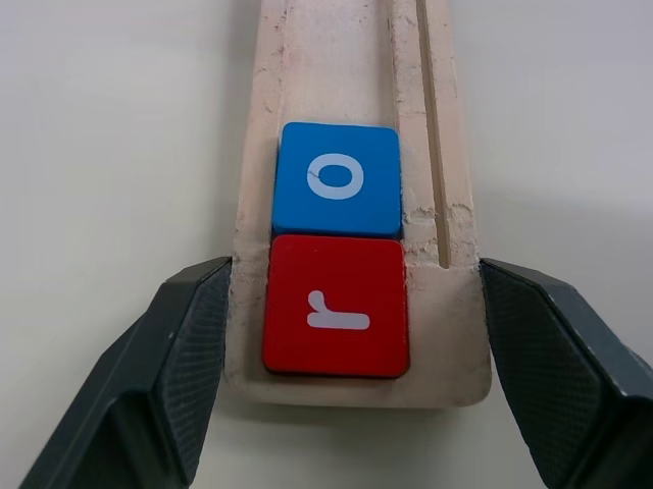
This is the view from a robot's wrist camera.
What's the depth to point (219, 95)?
13 centimeters.
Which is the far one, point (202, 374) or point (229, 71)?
Point (229, 71).
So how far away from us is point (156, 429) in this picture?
6 centimeters.
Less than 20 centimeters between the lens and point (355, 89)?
Yes.
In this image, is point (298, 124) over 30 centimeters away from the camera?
No.
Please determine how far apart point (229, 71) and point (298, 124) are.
5 centimeters.
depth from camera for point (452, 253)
10 centimeters.
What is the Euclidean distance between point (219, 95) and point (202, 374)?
10 centimeters.
